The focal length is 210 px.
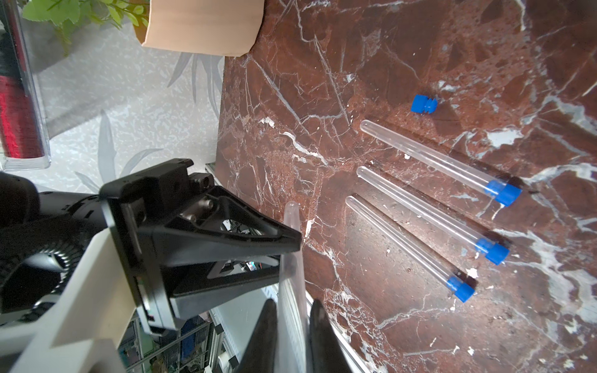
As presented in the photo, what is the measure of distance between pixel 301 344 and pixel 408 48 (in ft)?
0.90

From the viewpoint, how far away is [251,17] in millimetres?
370

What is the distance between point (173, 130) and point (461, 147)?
637mm

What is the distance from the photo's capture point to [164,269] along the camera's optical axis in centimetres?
12.2

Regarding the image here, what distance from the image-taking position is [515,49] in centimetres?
17.1

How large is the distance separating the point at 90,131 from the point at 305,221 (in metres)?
0.53

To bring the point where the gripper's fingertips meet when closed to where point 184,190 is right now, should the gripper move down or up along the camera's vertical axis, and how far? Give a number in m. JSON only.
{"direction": "up", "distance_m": 0.049}

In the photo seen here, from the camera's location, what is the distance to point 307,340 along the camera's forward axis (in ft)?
0.26

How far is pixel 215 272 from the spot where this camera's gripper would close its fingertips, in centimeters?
7.2

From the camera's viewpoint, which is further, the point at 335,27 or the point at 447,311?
the point at 335,27

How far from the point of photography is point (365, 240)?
0.30 meters

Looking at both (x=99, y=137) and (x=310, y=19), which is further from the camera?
(x=99, y=137)

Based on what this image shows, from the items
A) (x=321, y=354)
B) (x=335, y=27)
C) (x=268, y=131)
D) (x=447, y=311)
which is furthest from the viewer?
(x=268, y=131)

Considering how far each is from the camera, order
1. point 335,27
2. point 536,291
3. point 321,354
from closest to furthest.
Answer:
point 321,354 → point 536,291 → point 335,27

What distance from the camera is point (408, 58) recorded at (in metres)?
0.23

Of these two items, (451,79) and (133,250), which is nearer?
(133,250)

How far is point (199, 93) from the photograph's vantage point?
580 mm

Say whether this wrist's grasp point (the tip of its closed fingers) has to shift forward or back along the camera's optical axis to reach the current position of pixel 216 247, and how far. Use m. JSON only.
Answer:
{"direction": "forward", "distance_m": 0.023}

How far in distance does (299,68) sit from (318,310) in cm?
34.4

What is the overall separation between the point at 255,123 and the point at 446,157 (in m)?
0.35

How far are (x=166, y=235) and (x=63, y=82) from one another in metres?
0.54

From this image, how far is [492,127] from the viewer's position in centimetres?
18.7

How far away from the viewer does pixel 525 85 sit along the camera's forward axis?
170 millimetres

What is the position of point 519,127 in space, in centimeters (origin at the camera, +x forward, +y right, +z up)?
(17.5, 19.0, 4.7)

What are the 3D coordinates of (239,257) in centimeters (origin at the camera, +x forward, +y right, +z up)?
(12.2, -3.0, -3.8)

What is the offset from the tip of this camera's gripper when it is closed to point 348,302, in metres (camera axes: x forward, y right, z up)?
(0.238, 0.090, -0.119)

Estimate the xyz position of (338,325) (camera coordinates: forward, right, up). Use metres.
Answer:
(0.355, 0.080, -0.216)
